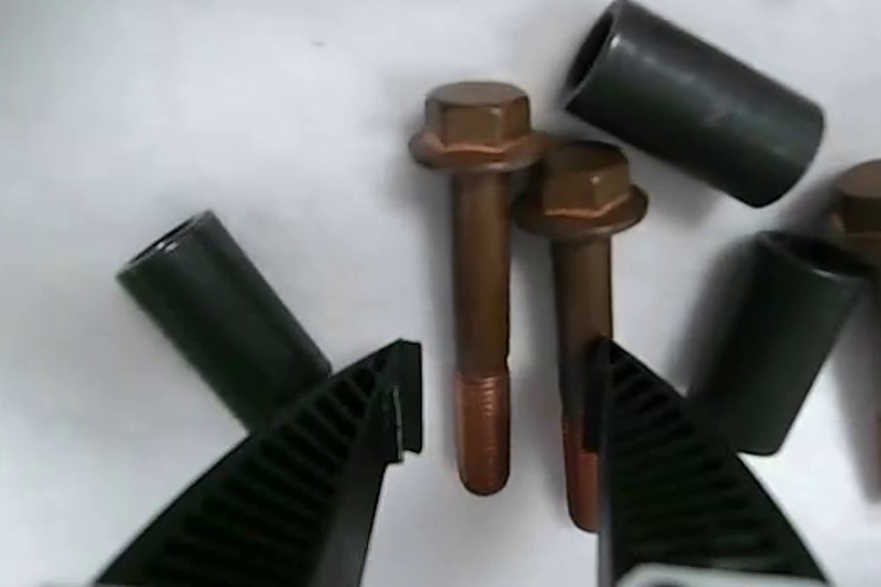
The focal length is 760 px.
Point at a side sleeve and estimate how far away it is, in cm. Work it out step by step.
Position in the image: (779, 333)
Opposite edges: (727, 319), (822, 367)
Size in pixels = √((822 - 727)² + (367 - 319)²) = 106 px
True size ≈ 1.6 cm
Distance = focal length · true size / size in pixels = 760 · 1.6 / 106 = 11.5 cm
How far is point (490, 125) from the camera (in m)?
0.110
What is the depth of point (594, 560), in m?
0.155
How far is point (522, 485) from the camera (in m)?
0.148
